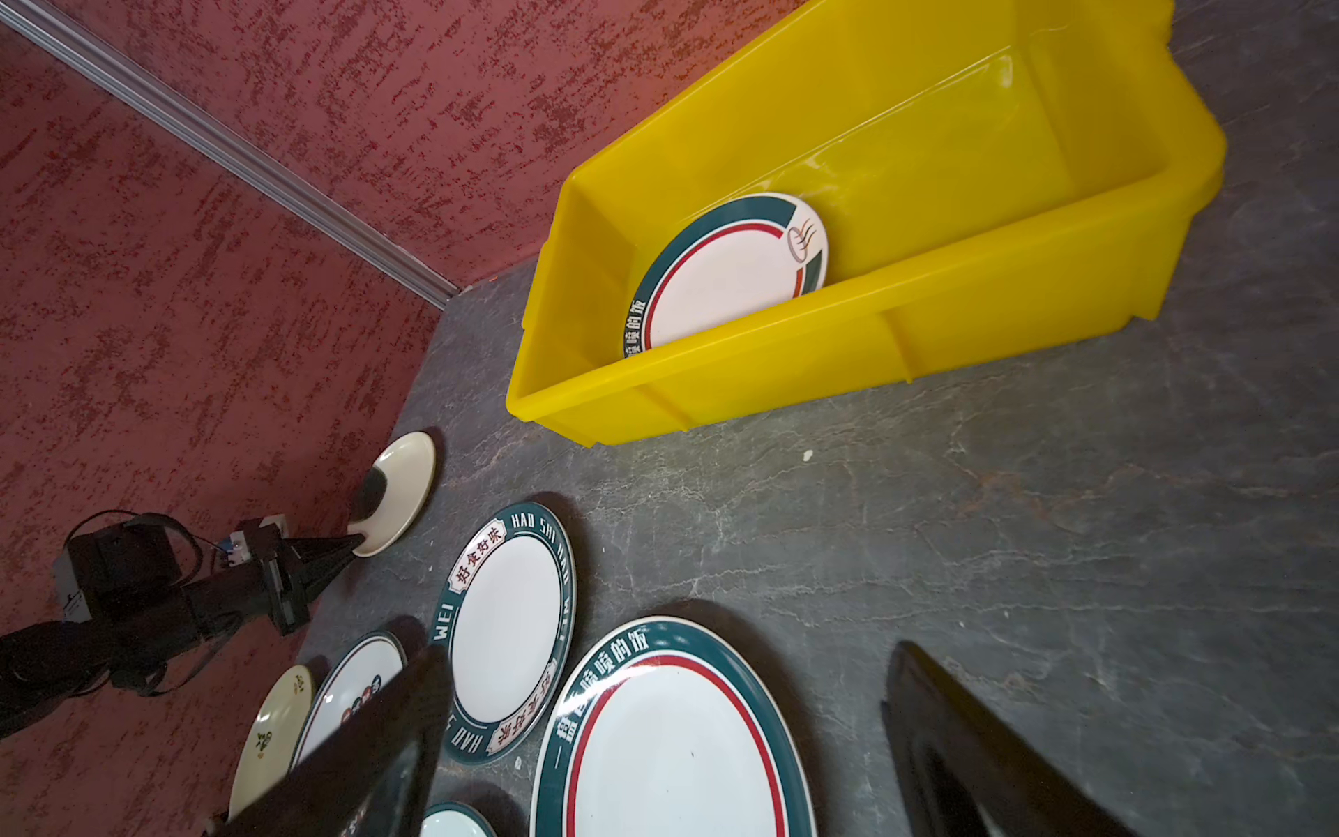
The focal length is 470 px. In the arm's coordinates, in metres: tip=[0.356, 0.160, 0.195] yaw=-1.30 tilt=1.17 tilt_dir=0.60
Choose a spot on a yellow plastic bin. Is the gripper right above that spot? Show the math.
Yellow plastic bin: at (796, 378)
Going straight down, the gripper lands at: (901, 722)
Error right in the picture ≈ -0.007 m
Error up in the picture ≈ 0.165 m
Picture right, in the arm's axes = (cos(yaw), sin(yaw)) = (cos(-1.30), sin(-1.30)) = (0.267, -0.964)
Picture up, in the arm's axes = (-sin(yaw), cos(yaw)) = (0.964, 0.267)
Move = error right * picture right + error up * picture up = -0.007 * (0.267, -0.964) + 0.165 * (0.964, 0.267) = (0.157, 0.051) m
Target = tip + move = (0.356, 0.160) + (0.157, 0.051) = (0.513, 0.211) m
Length of the move = sqrt(0.157^2 + 0.051^2) = 0.165 m
Lined up (within 0.02 m)? 0.165 >= 0.02, so no
